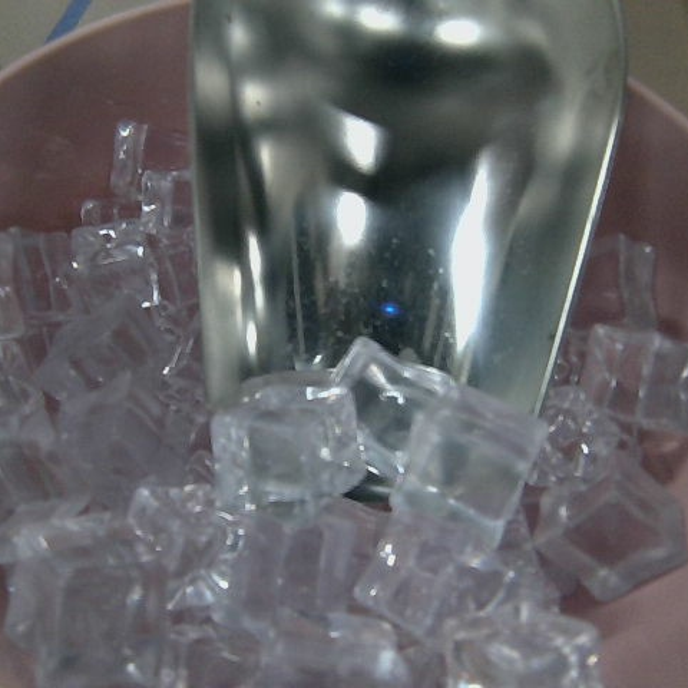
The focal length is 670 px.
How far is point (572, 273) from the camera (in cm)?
13.7
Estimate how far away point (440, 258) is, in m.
0.14
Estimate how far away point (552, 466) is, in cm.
15.5
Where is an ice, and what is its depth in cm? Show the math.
Position in the image: (655, 380)
Edges: (636, 426), (660, 333)
Span in the image = √((660 - 636)² + (426 - 333)²) = 96 px
Actual span ≈ 2.4 cm
Distance from the camera = focal length × actual span / span in the image = 670 × 2.4 / 96 = 16.8 cm
